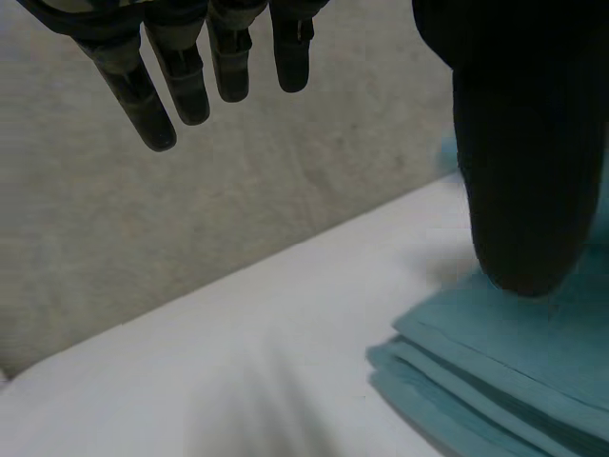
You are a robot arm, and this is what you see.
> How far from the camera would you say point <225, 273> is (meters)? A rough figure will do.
Approximately 0.68 meters.
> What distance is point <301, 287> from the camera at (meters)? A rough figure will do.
0.55 meters from the camera.
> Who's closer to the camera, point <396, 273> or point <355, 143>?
point <396, 273>
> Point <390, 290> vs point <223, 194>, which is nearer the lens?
It looks like point <390, 290> is nearer.
